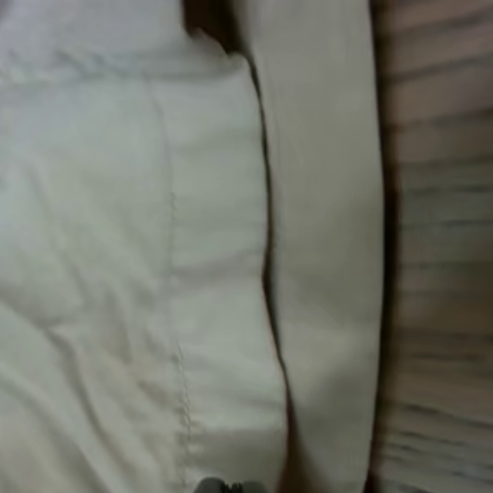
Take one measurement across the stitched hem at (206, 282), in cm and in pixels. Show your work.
True span ≈ 2.8 cm
Edges: (167, 285), (262, 278)
Apparent span = sqrt((262 - 167)^2 + (285 - 278)^2) = 95 px
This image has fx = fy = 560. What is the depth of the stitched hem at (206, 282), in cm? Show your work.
Depth = focal length * true span / apparent span = 560 * 2.8 / 95 = 16.5 cm
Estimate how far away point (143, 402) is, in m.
0.17
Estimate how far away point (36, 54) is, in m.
0.17
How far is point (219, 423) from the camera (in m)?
0.15
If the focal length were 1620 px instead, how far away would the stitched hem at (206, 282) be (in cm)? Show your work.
Depth = focal length * true span / apparent span = 1620 * 2.8 / 95 = 47.7 cm
